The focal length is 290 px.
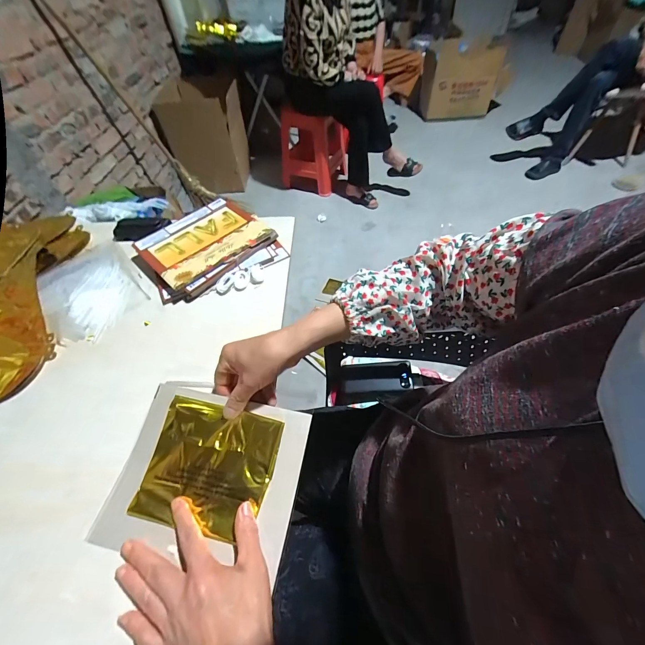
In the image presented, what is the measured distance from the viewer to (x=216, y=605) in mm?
231

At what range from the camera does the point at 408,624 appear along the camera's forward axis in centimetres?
33.5

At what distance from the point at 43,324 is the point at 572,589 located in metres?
0.639

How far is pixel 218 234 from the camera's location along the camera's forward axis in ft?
1.747

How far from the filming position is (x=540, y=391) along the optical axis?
212 millimetres

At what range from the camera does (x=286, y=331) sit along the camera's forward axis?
1.092ft

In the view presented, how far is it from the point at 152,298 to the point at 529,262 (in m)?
0.513

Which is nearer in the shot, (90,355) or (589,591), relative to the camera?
(589,591)

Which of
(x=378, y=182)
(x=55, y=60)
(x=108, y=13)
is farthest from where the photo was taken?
(x=378, y=182)

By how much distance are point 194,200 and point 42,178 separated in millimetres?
729

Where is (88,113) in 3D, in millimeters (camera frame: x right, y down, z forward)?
(-990, -886, 1249)

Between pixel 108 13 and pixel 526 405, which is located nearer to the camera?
pixel 526 405

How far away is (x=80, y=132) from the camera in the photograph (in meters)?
1.217

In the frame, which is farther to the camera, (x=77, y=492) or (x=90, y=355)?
(x=90, y=355)

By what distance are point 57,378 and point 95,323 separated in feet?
0.300

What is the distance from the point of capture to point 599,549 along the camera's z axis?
162mm

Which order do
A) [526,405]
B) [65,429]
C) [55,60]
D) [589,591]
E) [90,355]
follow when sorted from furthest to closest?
[55,60] > [90,355] > [65,429] > [526,405] > [589,591]

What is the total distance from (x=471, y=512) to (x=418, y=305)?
0.660ft

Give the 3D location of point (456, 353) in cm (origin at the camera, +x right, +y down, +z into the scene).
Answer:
(27.1, 6.4, 59.7)

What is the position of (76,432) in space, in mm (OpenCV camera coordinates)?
(-300, 134, 360)

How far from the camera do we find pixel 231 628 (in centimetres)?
22.0

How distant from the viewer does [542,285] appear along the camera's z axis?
0.762ft

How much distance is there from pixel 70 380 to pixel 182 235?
0.288m
